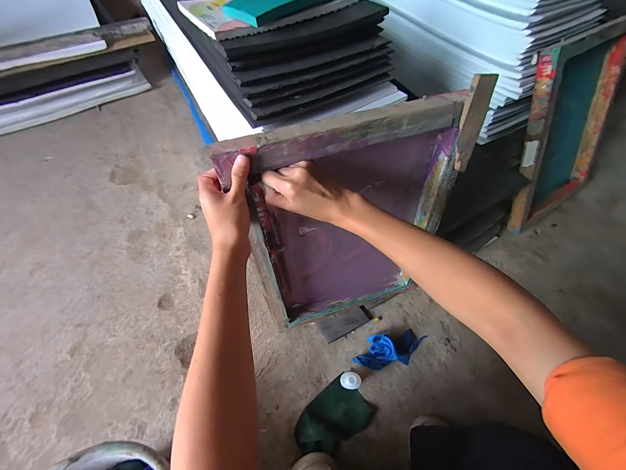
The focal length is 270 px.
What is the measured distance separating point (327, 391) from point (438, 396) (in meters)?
0.244

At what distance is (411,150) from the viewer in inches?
16.58

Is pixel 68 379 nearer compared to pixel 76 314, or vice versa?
pixel 68 379

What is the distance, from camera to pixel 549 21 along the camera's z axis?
0.569 m

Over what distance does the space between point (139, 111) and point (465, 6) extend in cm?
114.5

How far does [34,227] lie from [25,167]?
293 millimetres

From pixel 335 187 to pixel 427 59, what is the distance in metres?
0.688

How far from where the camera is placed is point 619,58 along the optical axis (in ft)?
2.226

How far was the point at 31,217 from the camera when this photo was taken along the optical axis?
2.593 feet

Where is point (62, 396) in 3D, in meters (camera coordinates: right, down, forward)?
(-0.530, 0.342, 0.565)

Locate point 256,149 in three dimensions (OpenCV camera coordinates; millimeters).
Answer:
(-63, -96, 300)

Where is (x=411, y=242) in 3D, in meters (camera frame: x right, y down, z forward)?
(0.108, 0.008, 0.294)

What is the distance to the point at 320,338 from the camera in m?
0.637

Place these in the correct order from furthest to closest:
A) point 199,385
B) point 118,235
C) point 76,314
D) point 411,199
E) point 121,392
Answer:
point 118,235, point 76,314, point 121,392, point 411,199, point 199,385

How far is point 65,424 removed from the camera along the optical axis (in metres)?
0.543

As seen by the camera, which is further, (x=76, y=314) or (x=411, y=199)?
(x=76, y=314)

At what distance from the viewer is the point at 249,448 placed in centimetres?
22.0

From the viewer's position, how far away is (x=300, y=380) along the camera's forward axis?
23.09 inches

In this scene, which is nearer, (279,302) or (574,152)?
(279,302)

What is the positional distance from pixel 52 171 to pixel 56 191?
0.316 ft

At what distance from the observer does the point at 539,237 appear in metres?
0.793

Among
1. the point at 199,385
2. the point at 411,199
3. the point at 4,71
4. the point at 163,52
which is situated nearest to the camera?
the point at 199,385

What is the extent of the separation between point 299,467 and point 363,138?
56.9 cm
